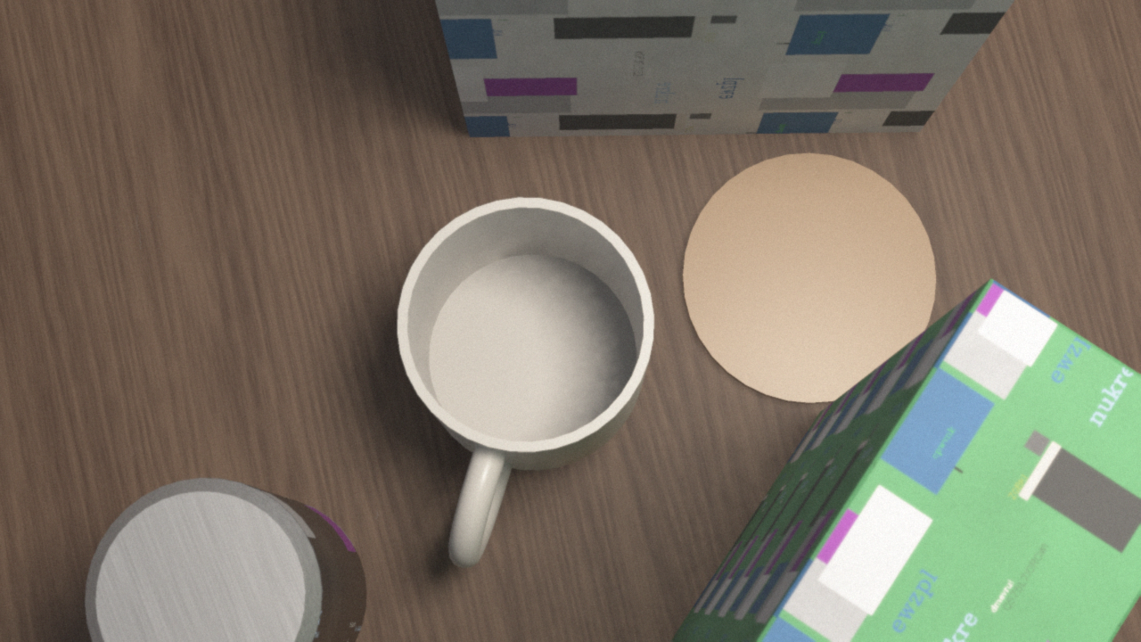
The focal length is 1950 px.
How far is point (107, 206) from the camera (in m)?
0.679
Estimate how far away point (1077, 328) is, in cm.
67.0
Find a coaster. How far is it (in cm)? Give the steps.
Position in the image: (807, 275)
Edge pixels: (706, 349), (902, 196)
Apparent size = sqrt((902 - 706)**2 + (349 - 196)**2) = 249 px
Actual size ~ 8.6 cm
Distance = focal length * actual size / apparent size = 1950 * 8.6 / 249 = 67.3 cm
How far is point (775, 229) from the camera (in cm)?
67.2
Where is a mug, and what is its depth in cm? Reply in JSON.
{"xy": [523, 344], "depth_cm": 66.7}
